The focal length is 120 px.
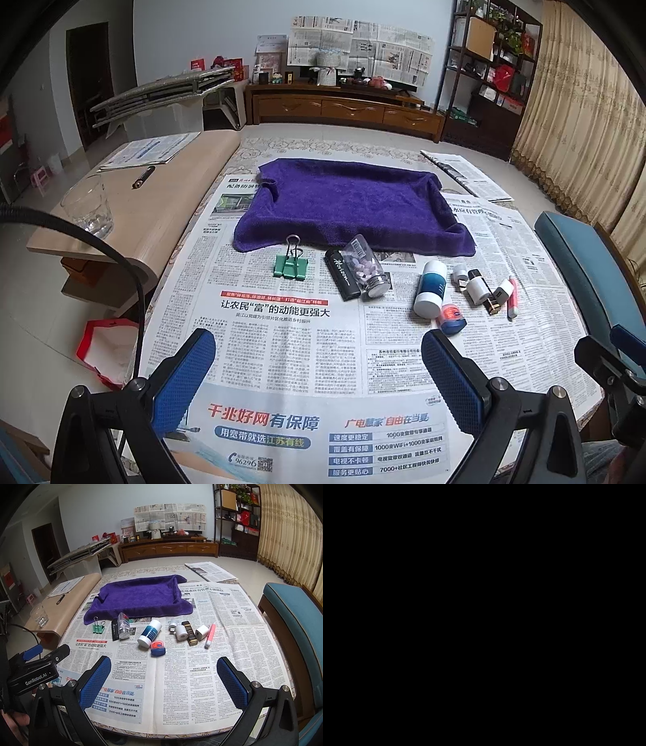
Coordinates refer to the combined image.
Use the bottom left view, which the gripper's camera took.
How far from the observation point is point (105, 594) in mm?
491

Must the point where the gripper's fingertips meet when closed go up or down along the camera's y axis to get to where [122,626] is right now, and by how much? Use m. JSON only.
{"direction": "up", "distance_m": 0.024}

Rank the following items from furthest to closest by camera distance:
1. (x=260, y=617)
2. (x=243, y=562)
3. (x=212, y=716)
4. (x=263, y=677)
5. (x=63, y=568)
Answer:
(x=243, y=562), (x=63, y=568), (x=260, y=617), (x=263, y=677), (x=212, y=716)

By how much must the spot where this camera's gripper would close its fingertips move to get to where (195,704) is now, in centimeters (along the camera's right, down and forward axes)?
(6.3, 13.4, 8.0)

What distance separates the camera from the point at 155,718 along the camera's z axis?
0.637ft

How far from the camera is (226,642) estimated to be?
12.02 inches

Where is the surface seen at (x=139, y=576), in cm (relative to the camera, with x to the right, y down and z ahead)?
(-12.8, -24.1, 62.7)

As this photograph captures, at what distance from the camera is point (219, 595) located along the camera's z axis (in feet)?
1.475

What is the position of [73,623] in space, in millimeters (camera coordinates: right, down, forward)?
(-374, 5, 418)

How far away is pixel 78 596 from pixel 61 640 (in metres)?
0.248

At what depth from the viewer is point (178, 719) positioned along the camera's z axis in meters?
0.190

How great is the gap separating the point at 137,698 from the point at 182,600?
307 mm

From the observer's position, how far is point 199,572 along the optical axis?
0.589 metres

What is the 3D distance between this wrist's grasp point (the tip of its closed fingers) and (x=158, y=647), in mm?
167

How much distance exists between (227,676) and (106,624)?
0.396 m

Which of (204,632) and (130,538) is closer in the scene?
(204,632)

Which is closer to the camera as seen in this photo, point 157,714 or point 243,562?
point 157,714

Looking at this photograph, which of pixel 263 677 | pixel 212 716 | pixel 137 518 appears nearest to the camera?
pixel 212 716

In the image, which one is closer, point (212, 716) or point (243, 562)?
point (212, 716)

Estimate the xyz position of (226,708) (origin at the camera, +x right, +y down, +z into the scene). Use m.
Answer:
(0.131, 0.183, 0.188)

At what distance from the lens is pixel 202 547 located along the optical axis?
186.7 centimetres

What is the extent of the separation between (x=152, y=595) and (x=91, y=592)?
36.1cm

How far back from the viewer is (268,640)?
0.282 m

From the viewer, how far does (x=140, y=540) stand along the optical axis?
183.3cm

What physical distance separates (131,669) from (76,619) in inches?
13.92

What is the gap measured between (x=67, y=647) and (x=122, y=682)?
0.524 ft

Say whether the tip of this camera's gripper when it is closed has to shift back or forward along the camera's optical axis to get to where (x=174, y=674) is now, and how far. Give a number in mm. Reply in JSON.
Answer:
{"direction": "forward", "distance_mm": 134}
